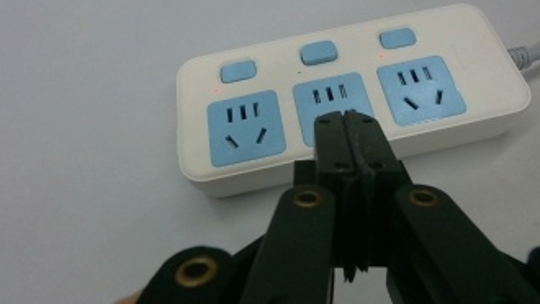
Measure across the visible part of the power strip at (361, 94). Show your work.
Real size ≈ 16.9 cm
Opposite edges: (178, 133), (513, 62)
Size in pixels = √((513 − 178)² + (133 − 62)²) = 342 px
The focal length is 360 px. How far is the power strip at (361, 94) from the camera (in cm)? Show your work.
Distance = focal length × real size / size in pixels = 360 × 16.9 / 342 = 17.8 cm
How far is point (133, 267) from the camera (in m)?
0.17
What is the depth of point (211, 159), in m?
0.16
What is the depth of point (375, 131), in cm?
10.2
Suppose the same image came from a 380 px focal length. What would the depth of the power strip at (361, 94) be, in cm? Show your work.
Distance = focal length × real size / size in pixels = 380 × 16.9 / 342 = 18.8 cm
